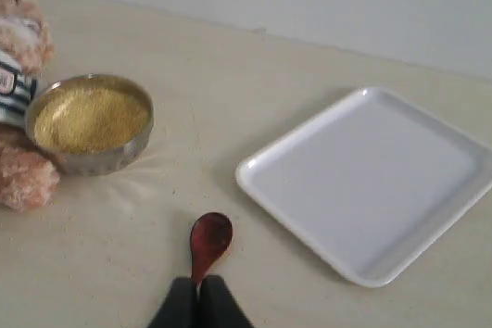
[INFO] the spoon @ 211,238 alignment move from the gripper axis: 16 millimetres right, 136 millimetres down
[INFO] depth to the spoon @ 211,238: 456 millimetres
